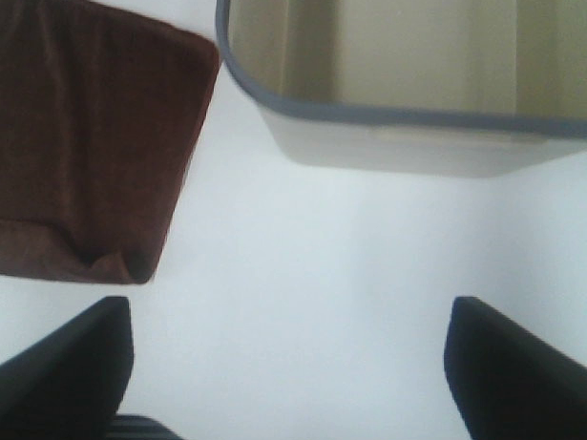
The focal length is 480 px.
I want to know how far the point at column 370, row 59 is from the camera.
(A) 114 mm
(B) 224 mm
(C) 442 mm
C
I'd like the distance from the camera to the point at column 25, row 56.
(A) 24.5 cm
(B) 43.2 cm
B
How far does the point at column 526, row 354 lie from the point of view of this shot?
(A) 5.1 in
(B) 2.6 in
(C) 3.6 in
C
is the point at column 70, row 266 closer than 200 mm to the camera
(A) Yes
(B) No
B
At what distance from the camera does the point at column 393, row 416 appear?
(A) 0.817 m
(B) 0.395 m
B
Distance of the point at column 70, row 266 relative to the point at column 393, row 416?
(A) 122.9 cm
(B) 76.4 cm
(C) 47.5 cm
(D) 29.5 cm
D
